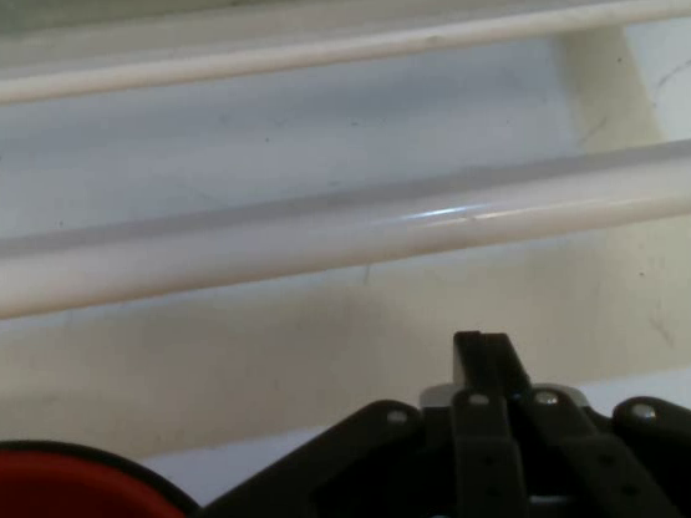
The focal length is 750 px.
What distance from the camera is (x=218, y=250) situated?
18.3 centimetres

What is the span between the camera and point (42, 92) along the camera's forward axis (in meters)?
0.16

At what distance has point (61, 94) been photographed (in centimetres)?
16.3

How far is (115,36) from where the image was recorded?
0.17 metres

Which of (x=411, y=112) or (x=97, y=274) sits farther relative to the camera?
(x=411, y=112)

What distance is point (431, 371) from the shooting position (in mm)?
285

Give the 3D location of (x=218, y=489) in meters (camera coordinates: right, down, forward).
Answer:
(-0.044, 0.081, 0.265)

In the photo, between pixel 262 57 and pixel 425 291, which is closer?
pixel 262 57

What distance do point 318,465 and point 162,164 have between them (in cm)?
23.9

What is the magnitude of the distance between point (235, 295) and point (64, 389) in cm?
7.2

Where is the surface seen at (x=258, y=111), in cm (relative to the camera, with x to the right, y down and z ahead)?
(-4.0, -6.8, 34.7)

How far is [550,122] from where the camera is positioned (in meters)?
0.34

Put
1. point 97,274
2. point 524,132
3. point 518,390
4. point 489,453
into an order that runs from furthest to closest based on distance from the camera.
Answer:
point 524,132 → point 97,274 → point 518,390 → point 489,453

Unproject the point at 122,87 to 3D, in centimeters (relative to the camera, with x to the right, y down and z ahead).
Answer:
(-4.8, -3.7, 16.4)

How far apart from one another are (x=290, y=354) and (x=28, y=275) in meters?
0.13

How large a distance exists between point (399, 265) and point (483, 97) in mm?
98

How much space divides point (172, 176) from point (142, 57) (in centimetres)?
17.1

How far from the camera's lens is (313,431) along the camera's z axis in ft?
0.90

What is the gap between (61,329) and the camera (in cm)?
29.5

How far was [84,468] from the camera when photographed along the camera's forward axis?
0.693ft

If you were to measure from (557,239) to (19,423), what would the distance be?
0.720ft

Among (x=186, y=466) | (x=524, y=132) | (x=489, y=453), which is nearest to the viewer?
(x=489, y=453)

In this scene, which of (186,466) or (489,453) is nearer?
(489,453)
